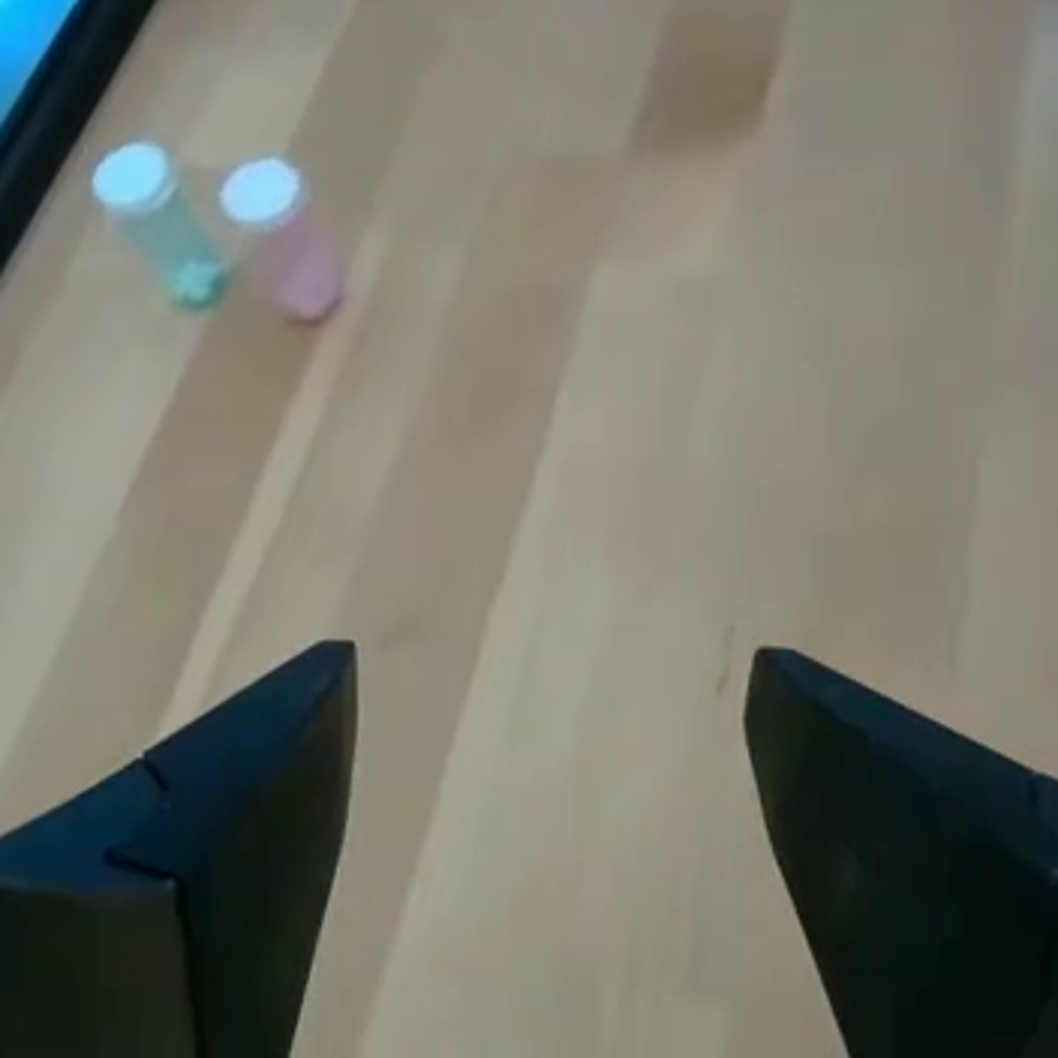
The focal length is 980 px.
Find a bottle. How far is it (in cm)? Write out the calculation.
Pixel: (136, 184)
Edges: (117, 149), (203, 307)
Size in pixels = sqrt((203 - 117)^2 + (307 - 149)^2) = 180 px
True size ≈ 6.6 cm
Distance from the camera = focal length * true size / size in pixels = 980 * 6.6 / 180 = 35.9 cm
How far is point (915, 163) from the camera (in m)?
0.364
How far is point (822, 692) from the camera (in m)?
0.090
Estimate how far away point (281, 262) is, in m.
0.339
